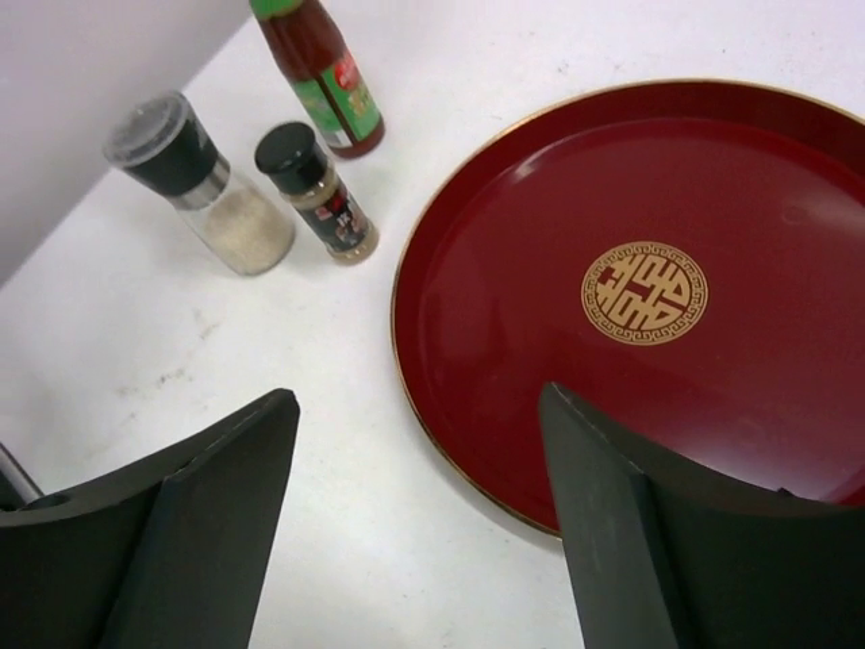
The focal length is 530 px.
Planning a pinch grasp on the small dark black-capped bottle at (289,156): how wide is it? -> 3.4 centimeters
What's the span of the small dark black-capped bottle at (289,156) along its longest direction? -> 10.7 centimeters
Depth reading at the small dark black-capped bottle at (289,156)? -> 31.6 centimeters
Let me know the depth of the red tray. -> 32.5 centimeters
